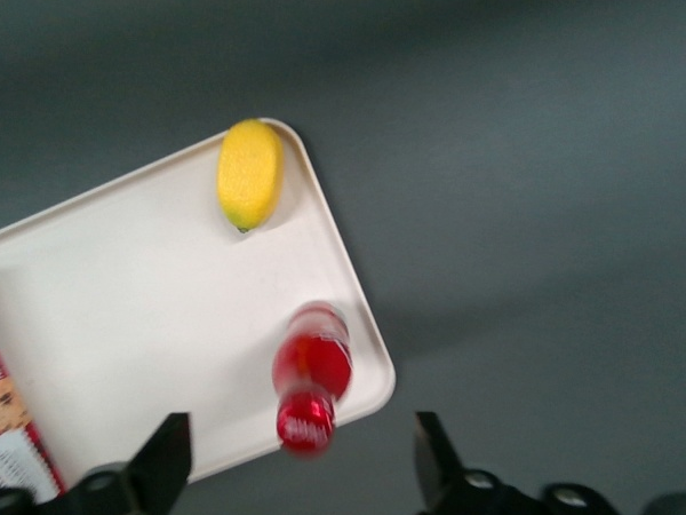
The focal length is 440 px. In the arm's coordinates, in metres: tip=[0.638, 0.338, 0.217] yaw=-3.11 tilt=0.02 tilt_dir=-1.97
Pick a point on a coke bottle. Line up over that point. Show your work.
Coke bottle: at (312, 382)
Spot straight below the gripper: (308, 340)
Offset right in the picture ≈ 0.003 m
Offset up in the picture ≈ -0.014 m
Picture right, in the arm's axes = (cos(yaw), sin(yaw)) = (cos(-3.11), sin(-3.11)) = (-1.000, -0.032)
Picture up, in the arm's axes = (-sin(yaw), cos(yaw)) = (0.032, -1.000)
Move = offset right × picture right + offset up × picture up = 0.003 × (-1.000, -0.032) + (-0.014) × (0.032, -1.000) = (-0.003, 0.014) m
Goal = tip + move = (0.638, 0.338) + (-0.003, 0.014) = (0.635, 0.352) m
Length of the move = √((-0.003)² + 0.014²) = 0.014 m
Lined up to begin with (within 0.02 m)? 0.014 < 0.02, so yes
